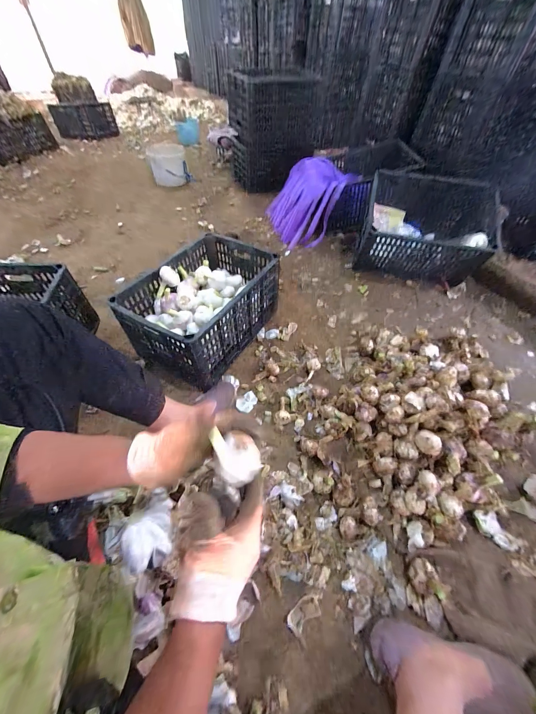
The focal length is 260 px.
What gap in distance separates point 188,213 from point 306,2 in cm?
160.5

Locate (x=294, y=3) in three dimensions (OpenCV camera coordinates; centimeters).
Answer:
(18.0, -238.7, 173.0)

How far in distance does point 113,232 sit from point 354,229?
128.1 centimetres

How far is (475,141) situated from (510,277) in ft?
1.826

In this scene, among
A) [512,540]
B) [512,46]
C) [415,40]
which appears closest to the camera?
[512,540]

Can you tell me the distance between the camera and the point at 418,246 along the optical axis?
0.944 meters

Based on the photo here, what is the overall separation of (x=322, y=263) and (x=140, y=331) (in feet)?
2.706

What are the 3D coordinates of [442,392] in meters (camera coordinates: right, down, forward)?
(0.423, 0.086, 0.621)

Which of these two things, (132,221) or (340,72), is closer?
(132,221)

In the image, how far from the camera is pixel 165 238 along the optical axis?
1.324 m

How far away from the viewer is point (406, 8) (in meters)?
1.045

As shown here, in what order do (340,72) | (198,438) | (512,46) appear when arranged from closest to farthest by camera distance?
1. (198,438)
2. (512,46)
3. (340,72)

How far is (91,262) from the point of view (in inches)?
45.56

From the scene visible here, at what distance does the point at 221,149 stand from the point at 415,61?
4.306 ft

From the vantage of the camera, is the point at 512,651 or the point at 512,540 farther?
the point at 512,540

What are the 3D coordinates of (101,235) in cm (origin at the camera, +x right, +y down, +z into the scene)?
(-89.9, -65.8, 138.4)

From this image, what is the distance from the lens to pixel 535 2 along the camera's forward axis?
2.632ft

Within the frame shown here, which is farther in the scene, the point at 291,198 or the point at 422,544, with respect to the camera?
the point at 291,198

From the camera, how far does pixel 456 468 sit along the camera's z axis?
0.532 meters

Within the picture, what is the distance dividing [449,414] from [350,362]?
12.80 inches

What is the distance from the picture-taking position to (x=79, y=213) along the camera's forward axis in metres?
1.477

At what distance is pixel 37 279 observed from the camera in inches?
30.70

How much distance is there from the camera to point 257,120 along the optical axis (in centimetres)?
144.7
